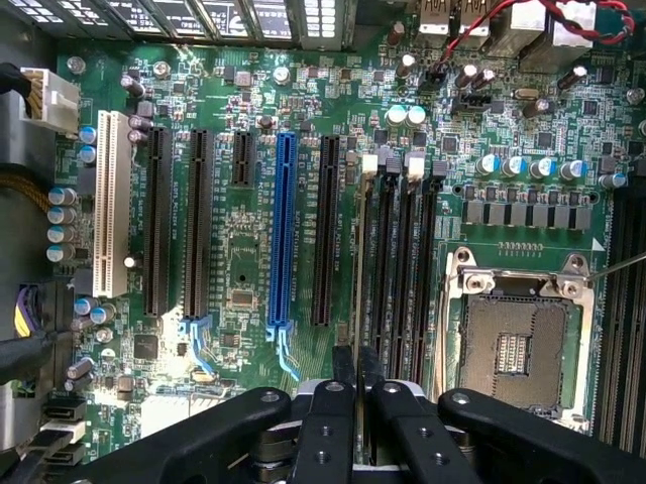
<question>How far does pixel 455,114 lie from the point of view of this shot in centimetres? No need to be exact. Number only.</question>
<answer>19</answer>
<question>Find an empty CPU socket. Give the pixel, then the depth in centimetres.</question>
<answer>516,348, 19 cm</answer>
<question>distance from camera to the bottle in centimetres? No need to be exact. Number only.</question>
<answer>Not in the image.</answer>
